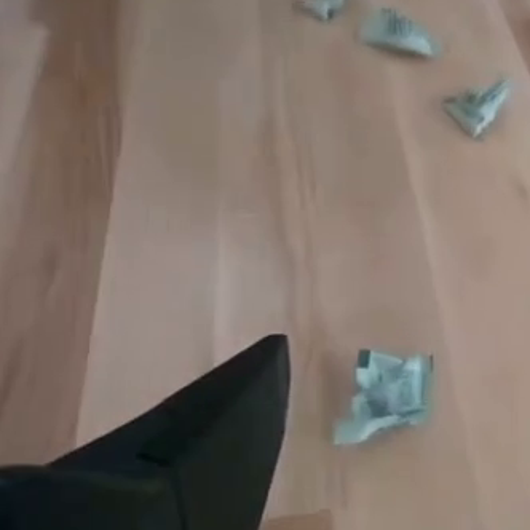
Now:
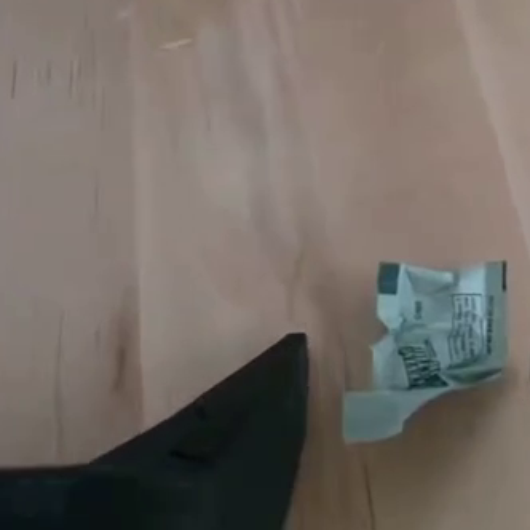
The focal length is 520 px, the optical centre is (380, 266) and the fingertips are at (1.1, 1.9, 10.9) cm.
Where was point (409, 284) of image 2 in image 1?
[375, 364]
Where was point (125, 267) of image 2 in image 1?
[207, 345]
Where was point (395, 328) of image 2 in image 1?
[366, 387]
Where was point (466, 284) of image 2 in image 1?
[410, 366]
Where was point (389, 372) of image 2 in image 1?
[361, 411]
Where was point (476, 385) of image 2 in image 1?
[412, 420]
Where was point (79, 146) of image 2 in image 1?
[185, 270]
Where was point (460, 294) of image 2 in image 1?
[406, 370]
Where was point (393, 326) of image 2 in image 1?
[365, 386]
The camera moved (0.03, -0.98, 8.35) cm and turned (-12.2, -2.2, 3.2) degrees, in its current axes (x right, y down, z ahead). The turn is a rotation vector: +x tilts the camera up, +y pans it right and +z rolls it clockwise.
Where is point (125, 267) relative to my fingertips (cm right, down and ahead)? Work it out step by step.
Same point in image 1: (207, 345)
Lens distortion: small
With the camera's turn undone = (207, 345) rotated by (12.2, 2.2, -3.2) degrees = (232, 242)
Shift in x = 232 − 125 = 107 px
Pixels from centre = 232 − 380 = -148 px
Depth = (focal length × move right − pixels from centre × move ahead) ÷ shift = (520 × 0.03 − (-148) × 8.35) ÷ 107 = (15.6 − (-1235.8)) ÷ 107 = 1251.4 ÷ 107 = 11.7 cm
Right of the camera = (x − centre x) × depth ÷ focal length = (125 − 380) × 11.7 ÷ 520 = -5.7 cm
Down from the camera = (y − centre y) × depth ÷ focal length = (267 − 266) × 11.7 ÷ 520 = 0.0 cm
Offset = (right, down, depth) − fingertips = (-5.7, 0.0, 11.7) − (1.1, 1.9, 10.9) = (-6.8, -1.9, 0.8) cm
If I closed now, would that point be between the fingertips? no
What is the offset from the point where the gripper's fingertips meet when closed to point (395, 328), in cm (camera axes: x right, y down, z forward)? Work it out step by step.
Same point in image 1: (366, 387)
Lens distortion: small
With the camera's turn undone = (366, 387) rotated by (12.2, 2.2, -3.2) degrees = (390, 274)
Shift in y = 274 − 328 = -54 px
Pixels from centre = 274 − 266 = 8 px
Depth = (focal length × move down − pixels from centre × move ahead) ÷ shift = (520 × (-0.98) − 8 × 8.35) ÷ (-54) = (-509.6 − 66.8) ÷ (-54) = -576.4 ÷ (-54) = 10.7 cm
Right of the camera = (x − centre x) × depth ÷ focal length = (395 − 380) × 10.7 ÷ 520 = 0.3 cm
Down from the camera = (y − centre y) × depth ÷ focal length = (328 − 266) × 10.7 ÷ 520 = 1.3 cm
Offset = (right, down, depth) − fingertips = (0.3, 1.3, 10.7) − (1.1, 1.9, 10.9) = (-0.8, -0.6, -0.2) cm
If I closed now, would that point be between the fingertips? yes
